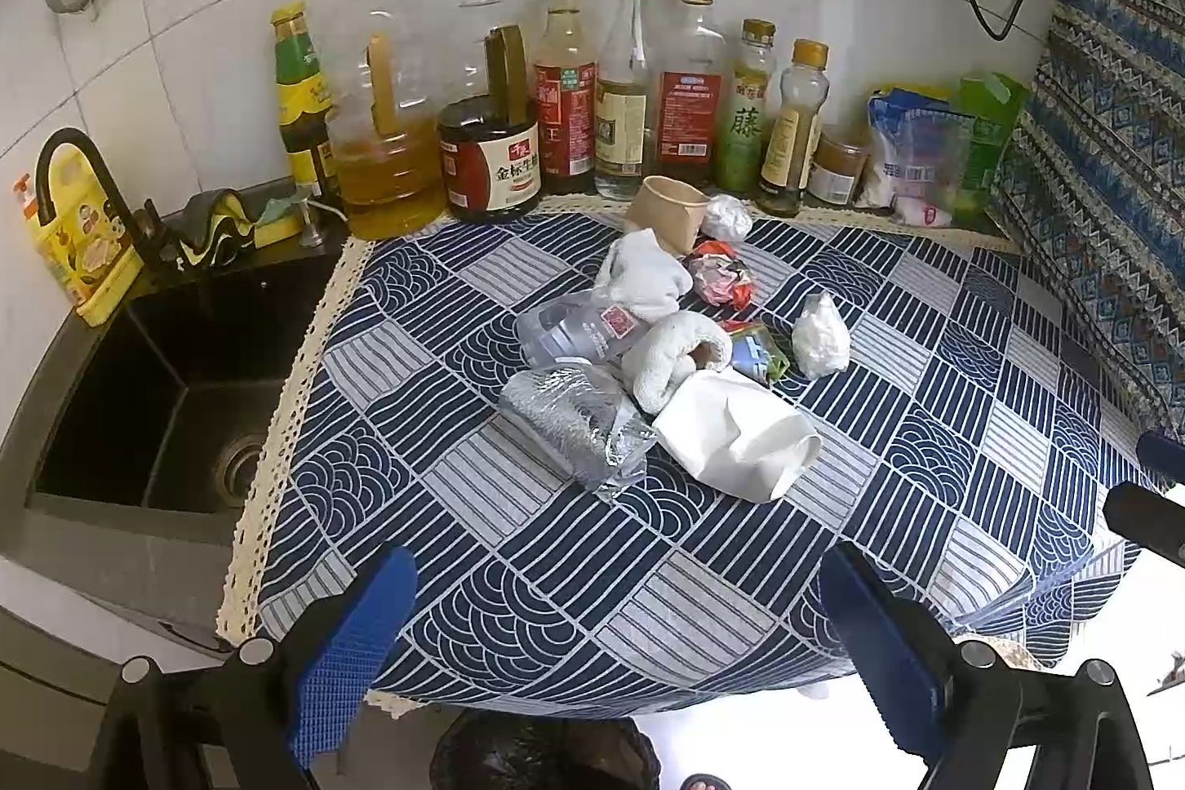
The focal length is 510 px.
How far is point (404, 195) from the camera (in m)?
0.442
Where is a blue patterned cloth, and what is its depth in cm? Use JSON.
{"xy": [978, 435], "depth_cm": 34.7}
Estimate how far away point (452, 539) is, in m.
0.286
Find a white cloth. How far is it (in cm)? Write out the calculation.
Position in the image: (639, 277)
Edge pixels: (605, 256), (687, 292)
Span in pixels = sqrt((687 - 605)^2 + (292 - 256)^2) = 90 px
Actual span ≈ 6.9 cm
Depth = focal length * actual span / span in pixels = 510 * 6.9 / 90 = 39.1 cm
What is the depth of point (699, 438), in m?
0.297
